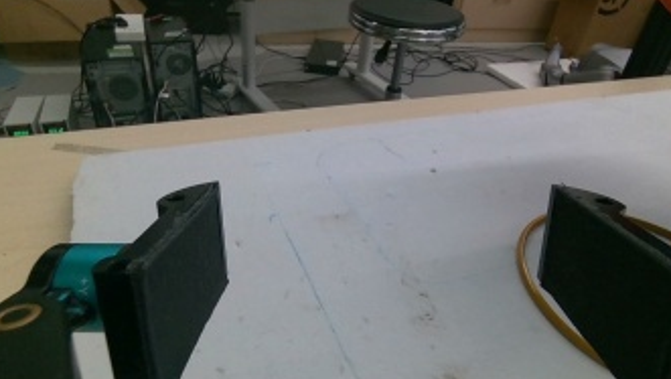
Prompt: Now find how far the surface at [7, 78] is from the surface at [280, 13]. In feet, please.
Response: About 4.3 feet apart.

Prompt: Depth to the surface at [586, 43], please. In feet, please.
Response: Around 8.5 feet.

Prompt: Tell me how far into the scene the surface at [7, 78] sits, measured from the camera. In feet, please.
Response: Roughly 6.7 feet.

